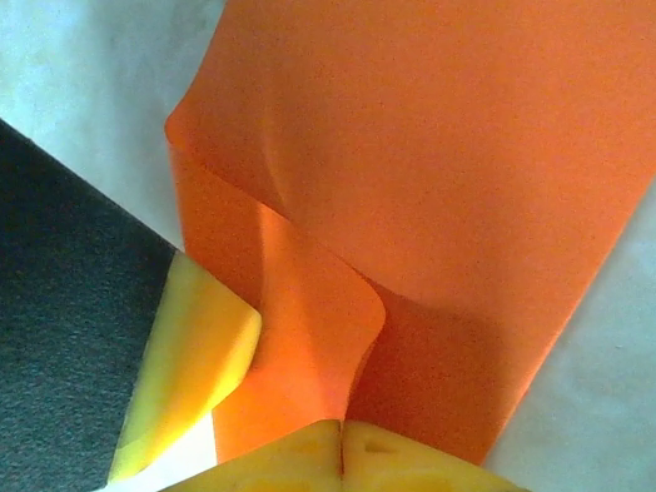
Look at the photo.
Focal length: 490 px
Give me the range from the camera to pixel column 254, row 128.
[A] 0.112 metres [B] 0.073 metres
[A]
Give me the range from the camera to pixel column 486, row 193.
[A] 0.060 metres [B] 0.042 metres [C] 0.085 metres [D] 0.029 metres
[C]
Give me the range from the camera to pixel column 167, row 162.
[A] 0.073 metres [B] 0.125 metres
[B]
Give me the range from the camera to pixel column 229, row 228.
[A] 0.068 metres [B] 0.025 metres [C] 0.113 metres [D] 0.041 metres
[C]
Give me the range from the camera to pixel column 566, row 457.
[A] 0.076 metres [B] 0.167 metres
[A]
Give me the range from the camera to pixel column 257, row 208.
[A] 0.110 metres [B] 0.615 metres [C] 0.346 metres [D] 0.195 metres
[A]
